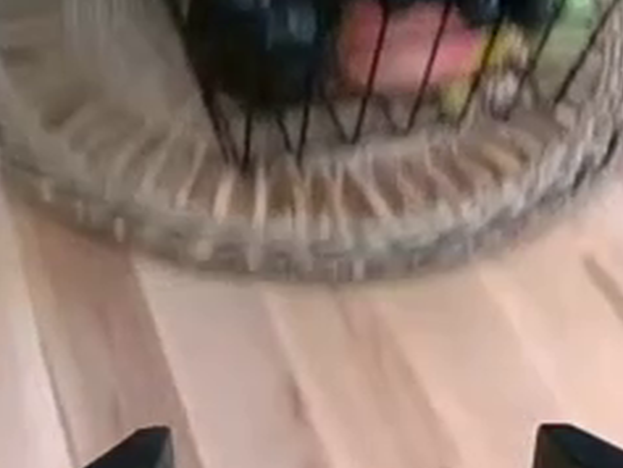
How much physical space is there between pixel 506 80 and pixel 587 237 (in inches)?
3.81

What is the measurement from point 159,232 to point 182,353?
58 millimetres

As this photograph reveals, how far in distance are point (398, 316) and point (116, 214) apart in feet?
0.412

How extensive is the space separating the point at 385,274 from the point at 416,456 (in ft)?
0.268

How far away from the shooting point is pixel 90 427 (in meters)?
0.300

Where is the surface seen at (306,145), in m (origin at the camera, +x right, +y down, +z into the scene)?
(-0.003, -0.039, 0.394)

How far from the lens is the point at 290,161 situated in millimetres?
390

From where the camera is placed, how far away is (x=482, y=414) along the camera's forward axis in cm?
31.4

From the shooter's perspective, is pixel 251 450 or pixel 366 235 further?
pixel 366 235

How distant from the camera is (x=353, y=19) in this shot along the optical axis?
0.348 metres

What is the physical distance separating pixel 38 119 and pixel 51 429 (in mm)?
162

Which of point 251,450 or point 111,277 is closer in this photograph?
point 251,450

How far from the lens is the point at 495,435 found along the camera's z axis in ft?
1.014

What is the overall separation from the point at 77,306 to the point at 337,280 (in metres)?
0.105

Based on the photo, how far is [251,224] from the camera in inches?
14.19

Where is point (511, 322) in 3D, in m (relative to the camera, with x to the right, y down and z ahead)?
(0.079, 0.036, 0.342)

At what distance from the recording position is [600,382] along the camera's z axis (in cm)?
32.6

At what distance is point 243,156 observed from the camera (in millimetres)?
374

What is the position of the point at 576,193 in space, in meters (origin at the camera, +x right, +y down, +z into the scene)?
(0.117, -0.017, 0.385)

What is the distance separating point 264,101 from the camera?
1.186 ft
